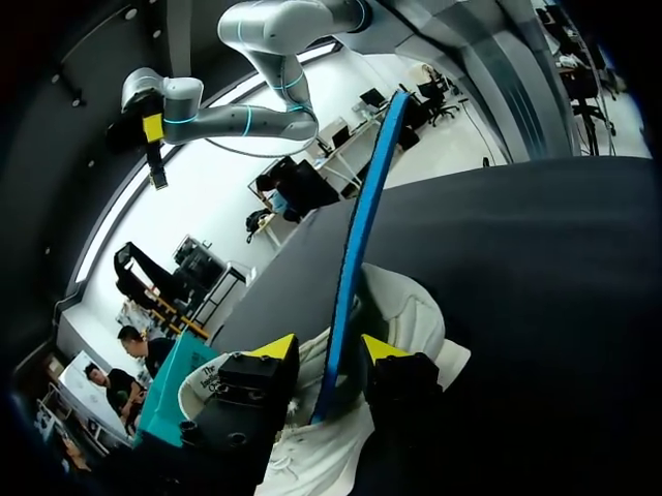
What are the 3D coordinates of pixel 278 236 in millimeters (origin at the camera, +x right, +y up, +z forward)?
(-648, 220, 2745)

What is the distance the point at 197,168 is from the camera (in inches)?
99.40

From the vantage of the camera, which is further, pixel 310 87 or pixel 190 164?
pixel 310 87

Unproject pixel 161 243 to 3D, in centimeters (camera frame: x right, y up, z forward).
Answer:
(-231.3, 13.8, 237.1)

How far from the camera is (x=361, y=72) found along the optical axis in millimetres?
3453

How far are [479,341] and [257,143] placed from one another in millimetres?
3441

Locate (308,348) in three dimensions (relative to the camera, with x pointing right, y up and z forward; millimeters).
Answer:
(-16, -75, 159)

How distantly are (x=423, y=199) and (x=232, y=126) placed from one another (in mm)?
509

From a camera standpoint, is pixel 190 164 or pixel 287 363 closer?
pixel 287 363

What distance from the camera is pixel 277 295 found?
1.852 feet

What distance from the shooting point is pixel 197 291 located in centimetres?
227.0

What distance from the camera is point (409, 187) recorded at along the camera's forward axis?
1.469 feet

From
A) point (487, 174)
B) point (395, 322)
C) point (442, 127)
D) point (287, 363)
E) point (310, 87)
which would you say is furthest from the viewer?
point (310, 87)

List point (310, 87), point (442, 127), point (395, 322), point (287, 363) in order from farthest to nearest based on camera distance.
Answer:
point (310, 87) > point (442, 127) > point (395, 322) > point (287, 363)

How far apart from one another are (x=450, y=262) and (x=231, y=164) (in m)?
3.21

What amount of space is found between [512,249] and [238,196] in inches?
122.97

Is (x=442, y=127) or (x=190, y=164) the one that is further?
(x=442, y=127)

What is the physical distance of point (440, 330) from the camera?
0.14m

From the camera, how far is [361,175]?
3656 mm

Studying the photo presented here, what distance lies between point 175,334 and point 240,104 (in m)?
2.77

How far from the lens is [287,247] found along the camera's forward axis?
847mm

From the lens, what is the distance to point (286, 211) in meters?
2.36

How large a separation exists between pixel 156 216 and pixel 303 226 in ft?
9.00
